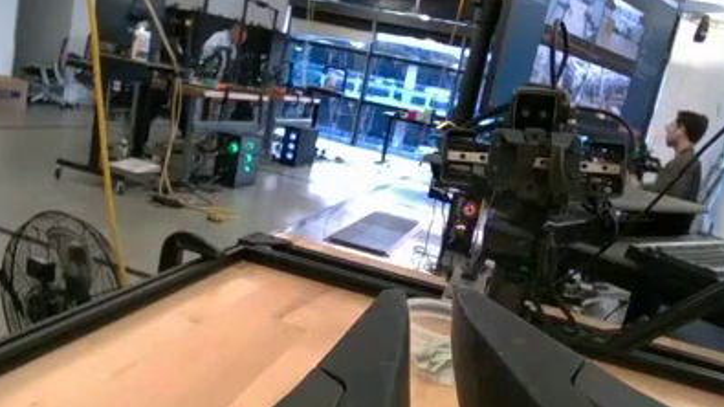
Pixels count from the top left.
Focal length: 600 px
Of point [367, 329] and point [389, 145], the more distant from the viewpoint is point [389, 145].
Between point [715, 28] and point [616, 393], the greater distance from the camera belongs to point [715, 28].
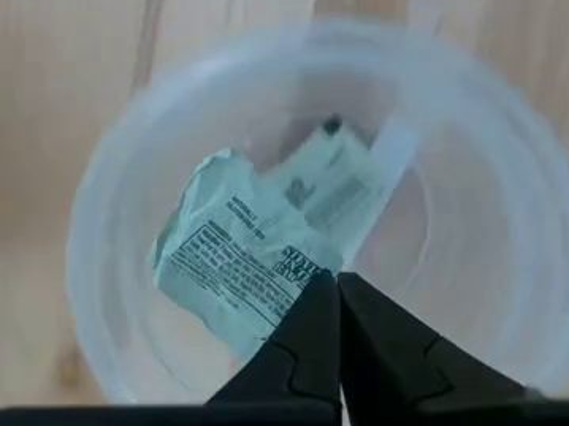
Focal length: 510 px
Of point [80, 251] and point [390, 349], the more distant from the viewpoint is point [80, 251].
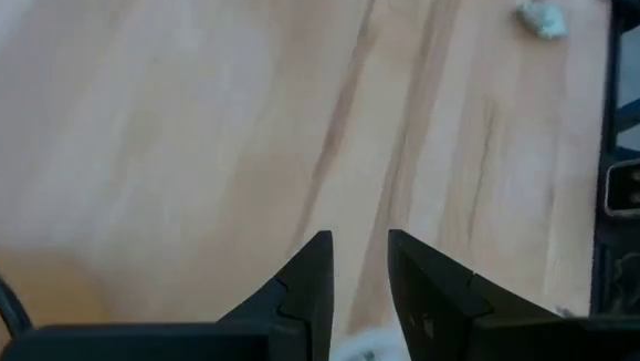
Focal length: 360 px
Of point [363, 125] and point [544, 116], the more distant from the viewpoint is point [544, 116].
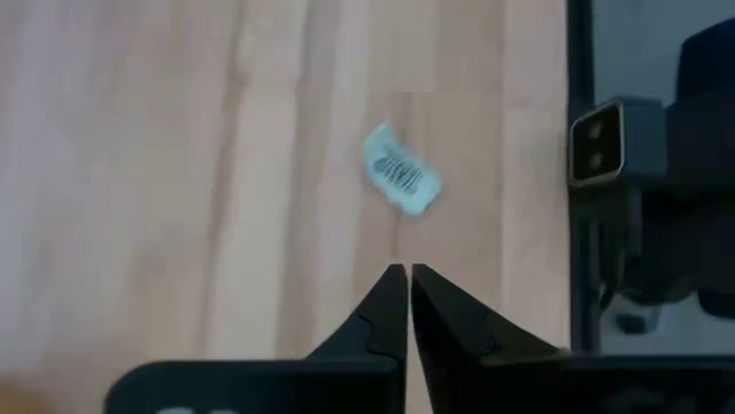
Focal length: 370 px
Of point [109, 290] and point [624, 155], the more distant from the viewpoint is point [109, 290].
